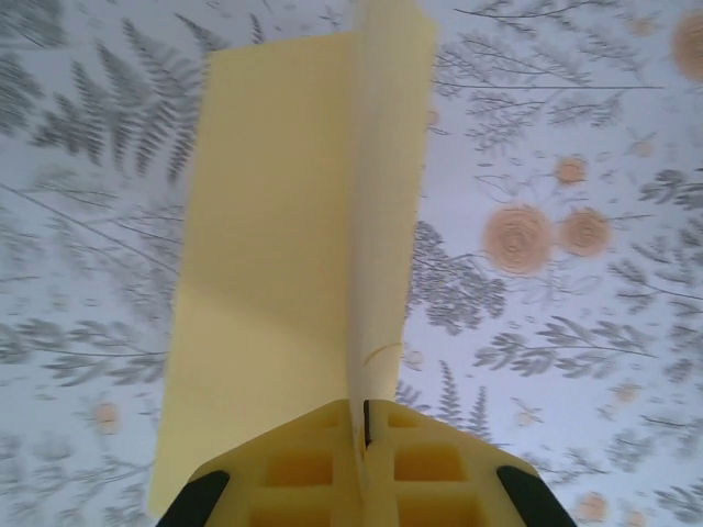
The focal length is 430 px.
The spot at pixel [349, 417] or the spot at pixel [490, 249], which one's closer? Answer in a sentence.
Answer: The spot at pixel [349, 417] is closer.
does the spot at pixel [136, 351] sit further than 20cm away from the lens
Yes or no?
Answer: Yes.
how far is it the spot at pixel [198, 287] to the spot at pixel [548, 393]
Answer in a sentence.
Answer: My estimate is 21.1cm.
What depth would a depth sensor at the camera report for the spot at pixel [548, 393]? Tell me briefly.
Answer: Maybe 24.9cm.
